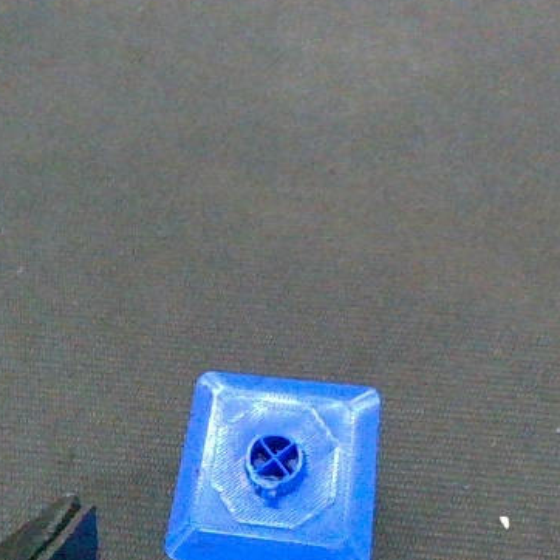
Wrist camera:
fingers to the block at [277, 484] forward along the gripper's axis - 2.7 cm
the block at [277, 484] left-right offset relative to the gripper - left 1.3 cm
